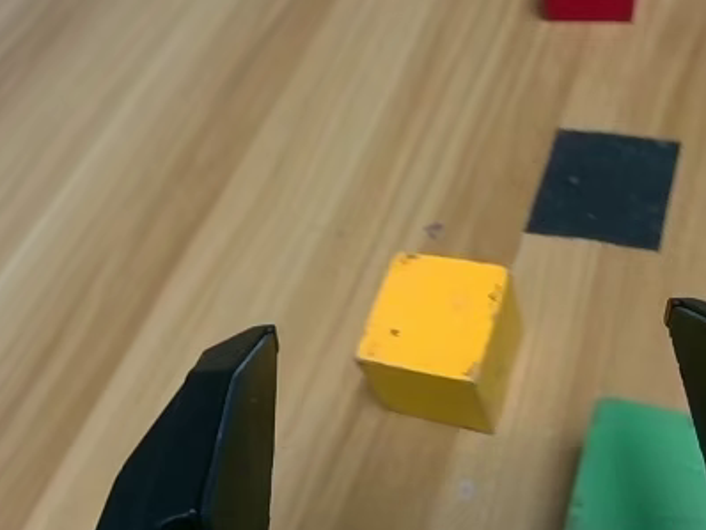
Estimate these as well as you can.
Seen from the camera, point x=630, y=366 lies at a depth of 9 in.
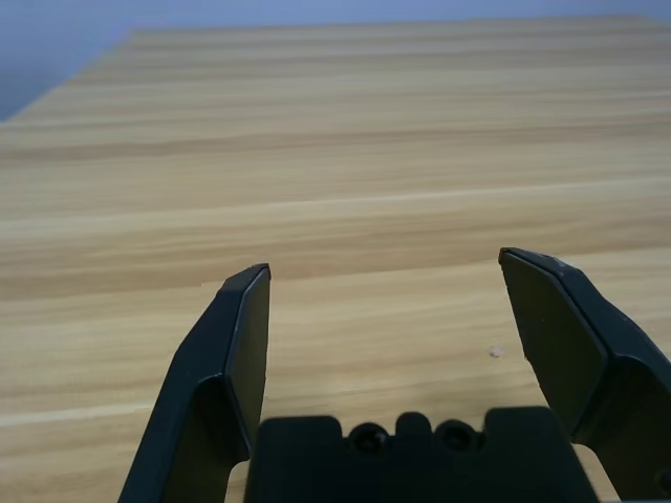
Seen from the camera, point x=626, y=302 lies at a depth of 10 in.
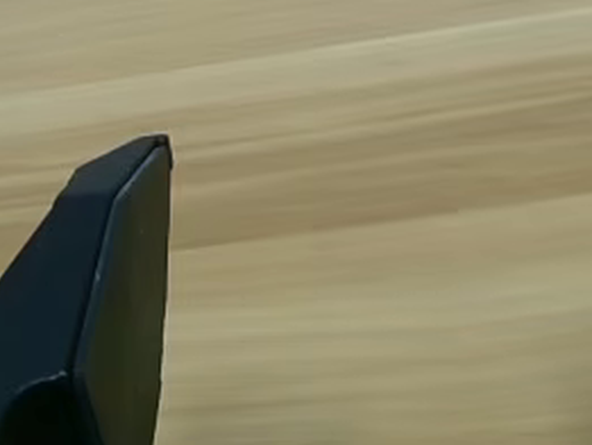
Seen from the camera, point x=64, y=71 lies at a depth of 12 in.
